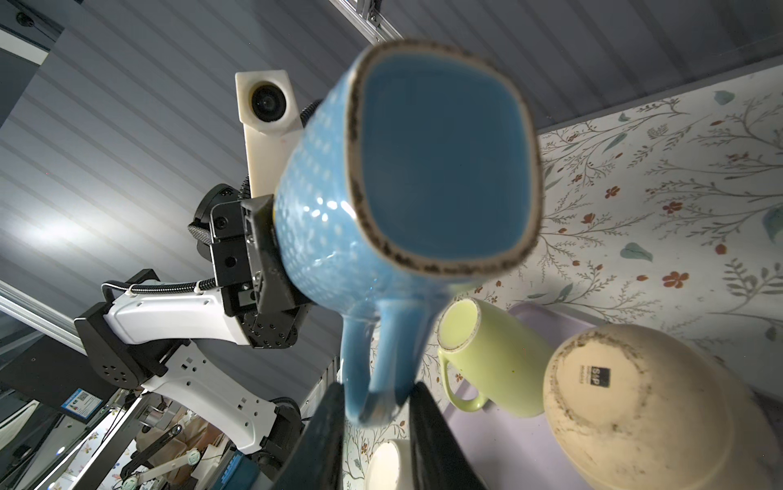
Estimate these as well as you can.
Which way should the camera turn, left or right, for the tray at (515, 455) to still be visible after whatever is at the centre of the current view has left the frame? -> Right.
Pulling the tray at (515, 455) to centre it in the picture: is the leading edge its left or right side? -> Left.
